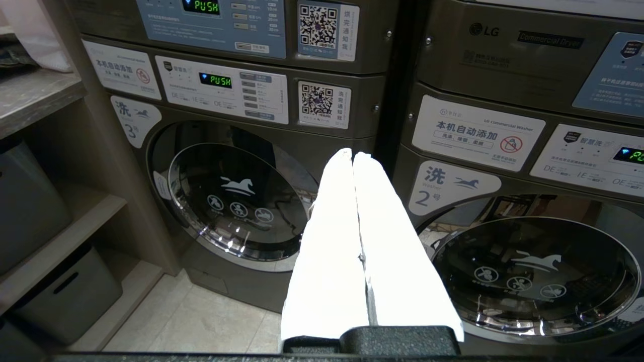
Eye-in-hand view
**Question:** Please tell me the depth of pixel (245, 169) as seen from the camera.
**Answer:** 81.3 centimetres

**Question:** Let me know the depth of the washers at (236, 201).
**Answer:** 90.8 centimetres

**Question:** Depth of pixel (173, 197) from the viewer?
**Answer:** 96.6 centimetres

**Question:** Checking: how far is pixel (545, 122) from the washers at (236, 201)?
**Answer:** 71.8 centimetres

**Question:** Range to pixel (463, 173)?
**Answer:** 61.7 centimetres

**Question:** Pixel (494, 167) vs pixel (145, 217): is the first one farther from the camera? True or false?
**Answer:** false

**Question:** What is the depth value of pixel (545, 122)?
**Answer:** 50.7 centimetres

